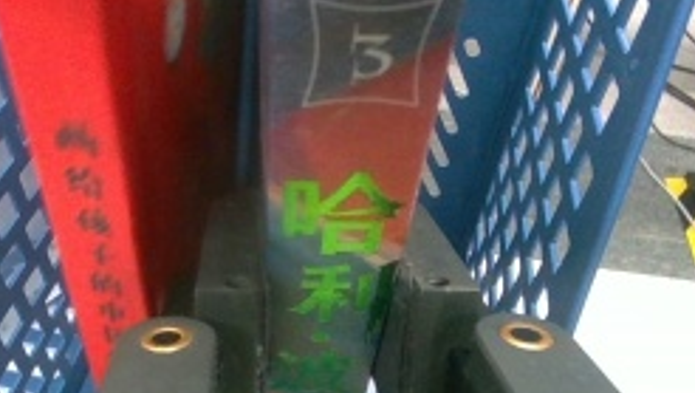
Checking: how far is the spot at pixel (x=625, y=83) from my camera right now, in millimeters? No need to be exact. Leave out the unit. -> 144
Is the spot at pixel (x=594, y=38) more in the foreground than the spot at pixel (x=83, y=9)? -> No
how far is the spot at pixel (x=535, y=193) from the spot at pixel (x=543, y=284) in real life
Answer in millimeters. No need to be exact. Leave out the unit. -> 34
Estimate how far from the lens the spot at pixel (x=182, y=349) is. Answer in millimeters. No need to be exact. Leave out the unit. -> 63
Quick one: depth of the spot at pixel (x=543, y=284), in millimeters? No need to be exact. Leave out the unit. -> 175
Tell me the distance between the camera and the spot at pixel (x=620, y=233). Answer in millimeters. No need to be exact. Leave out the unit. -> 1349
